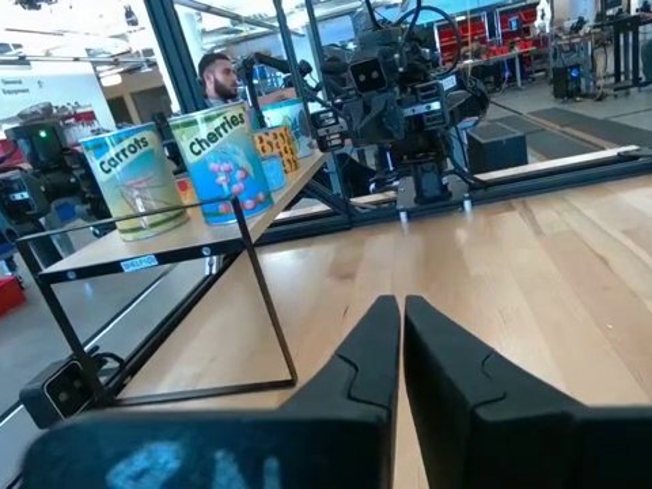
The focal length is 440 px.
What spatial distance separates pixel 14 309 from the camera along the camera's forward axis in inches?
144.89

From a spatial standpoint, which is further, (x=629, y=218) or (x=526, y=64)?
(x=526, y=64)

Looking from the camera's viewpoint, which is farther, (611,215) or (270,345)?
(611,215)

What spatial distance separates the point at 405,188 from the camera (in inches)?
31.90

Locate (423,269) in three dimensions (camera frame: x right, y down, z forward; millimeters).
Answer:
(124, 32, 551)

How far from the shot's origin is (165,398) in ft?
1.46

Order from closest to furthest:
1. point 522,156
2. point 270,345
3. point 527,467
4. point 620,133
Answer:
point 527,467
point 270,345
point 522,156
point 620,133

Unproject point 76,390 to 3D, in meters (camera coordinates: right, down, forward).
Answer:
(-0.237, 0.140, 0.441)

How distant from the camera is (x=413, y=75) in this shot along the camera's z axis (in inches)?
22.49

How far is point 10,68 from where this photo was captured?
408.0 cm

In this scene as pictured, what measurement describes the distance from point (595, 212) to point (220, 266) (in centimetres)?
58.0

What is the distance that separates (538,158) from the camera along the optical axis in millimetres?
3762

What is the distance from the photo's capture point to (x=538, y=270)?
47.0 cm

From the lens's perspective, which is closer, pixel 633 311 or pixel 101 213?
pixel 633 311

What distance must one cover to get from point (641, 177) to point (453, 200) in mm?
294

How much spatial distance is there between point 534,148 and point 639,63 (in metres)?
2.47

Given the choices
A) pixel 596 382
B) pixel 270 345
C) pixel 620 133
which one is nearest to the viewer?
pixel 596 382

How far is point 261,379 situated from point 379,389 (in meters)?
0.39

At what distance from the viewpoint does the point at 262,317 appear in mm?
550

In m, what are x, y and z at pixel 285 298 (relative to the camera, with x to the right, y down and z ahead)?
(-0.051, 0.070, 0.582)

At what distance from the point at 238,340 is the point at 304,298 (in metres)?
0.10

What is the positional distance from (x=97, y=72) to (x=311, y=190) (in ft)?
14.54

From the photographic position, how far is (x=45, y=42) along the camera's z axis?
417.9 centimetres
